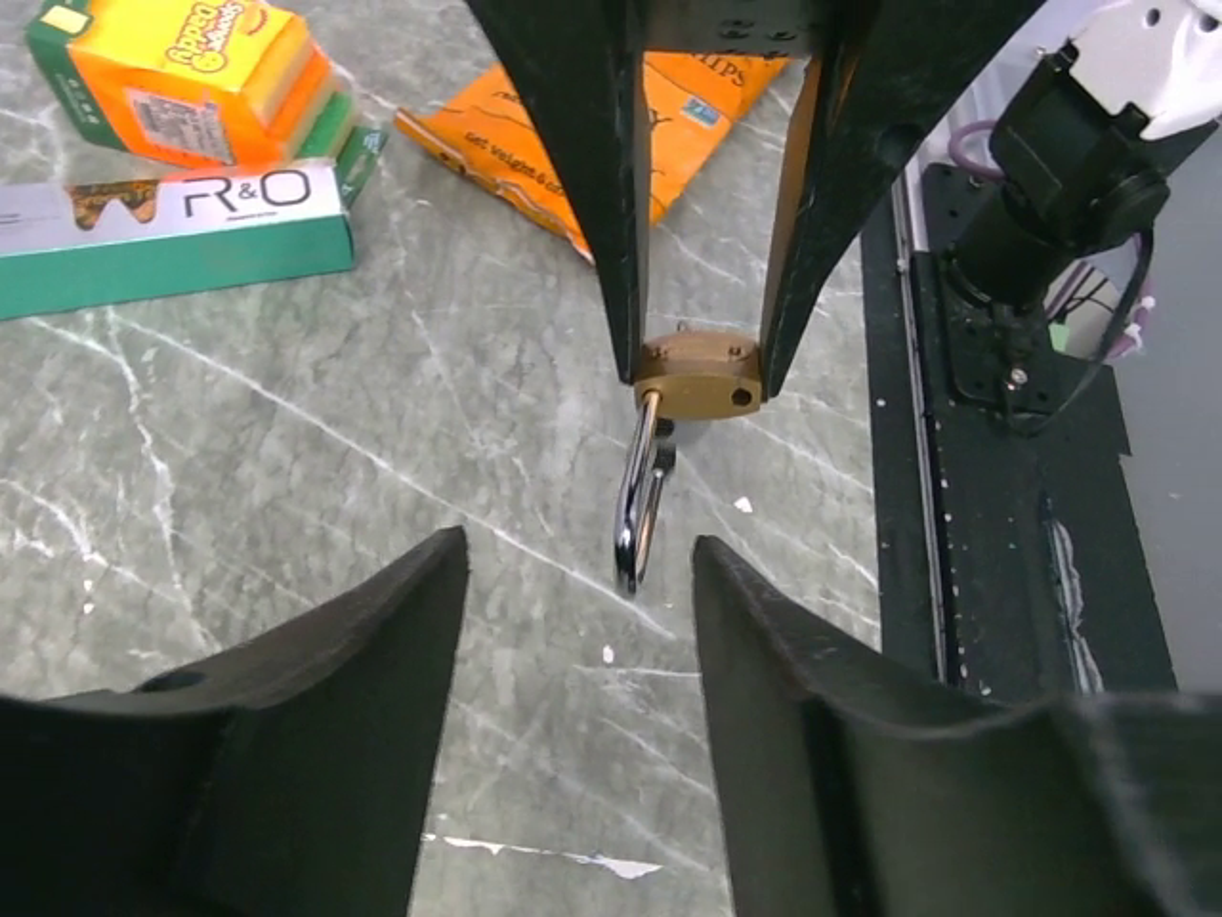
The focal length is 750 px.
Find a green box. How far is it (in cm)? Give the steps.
Position in the image: (83, 247)
Edges: (168, 178), (177, 292)
Span in pixels = sqrt((177 - 168)^2 + (292 - 178)^2) = 114 px
True span: about 5.7 cm
Distance from the camera = focal length * true span / span in pixels = 750 * 5.7 / 114 = 37.5 cm
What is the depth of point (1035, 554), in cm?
39.9
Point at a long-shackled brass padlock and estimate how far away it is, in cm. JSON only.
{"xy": [697, 373], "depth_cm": 17.4}
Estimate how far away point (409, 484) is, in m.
0.368
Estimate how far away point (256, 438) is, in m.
0.367
